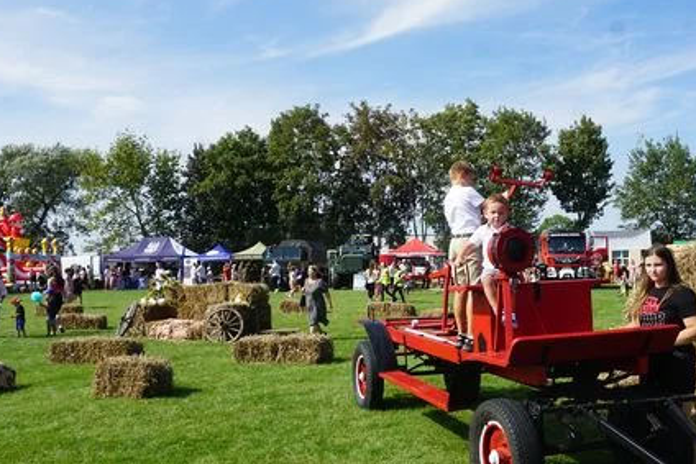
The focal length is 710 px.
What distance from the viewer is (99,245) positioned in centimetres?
6798

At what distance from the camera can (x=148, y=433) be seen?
24.8 ft

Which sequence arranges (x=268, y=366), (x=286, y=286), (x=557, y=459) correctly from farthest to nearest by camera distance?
(x=286, y=286) > (x=268, y=366) > (x=557, y=459)

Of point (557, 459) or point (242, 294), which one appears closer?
point (557, 459)

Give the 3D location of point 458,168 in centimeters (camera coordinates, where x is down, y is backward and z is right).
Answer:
(-65, -706, 112)

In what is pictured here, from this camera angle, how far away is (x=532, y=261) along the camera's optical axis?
5.31m

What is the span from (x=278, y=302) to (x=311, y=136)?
33737mm

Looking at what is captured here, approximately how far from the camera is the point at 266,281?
44.8 metres

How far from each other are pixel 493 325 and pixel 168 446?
3550 millimetres

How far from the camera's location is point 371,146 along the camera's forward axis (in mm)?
61400

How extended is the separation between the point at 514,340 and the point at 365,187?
191ft

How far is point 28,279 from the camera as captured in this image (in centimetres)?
4898

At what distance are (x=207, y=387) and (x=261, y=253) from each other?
39451 mm

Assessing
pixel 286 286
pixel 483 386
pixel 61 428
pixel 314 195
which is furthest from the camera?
pixel 314 195

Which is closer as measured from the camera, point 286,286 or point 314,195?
point 286,286

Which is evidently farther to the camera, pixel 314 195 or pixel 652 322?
pixel 314 195

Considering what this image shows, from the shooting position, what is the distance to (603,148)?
5656 centimetres

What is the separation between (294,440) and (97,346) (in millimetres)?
7155

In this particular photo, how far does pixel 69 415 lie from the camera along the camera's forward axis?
8.57 meters

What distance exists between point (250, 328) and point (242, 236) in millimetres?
52235

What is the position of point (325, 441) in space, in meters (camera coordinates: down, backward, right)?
(2.07, -6.97, -0.21)

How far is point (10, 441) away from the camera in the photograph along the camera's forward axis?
24.2ft

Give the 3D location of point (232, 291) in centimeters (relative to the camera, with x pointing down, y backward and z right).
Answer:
(146, -1770, -284)
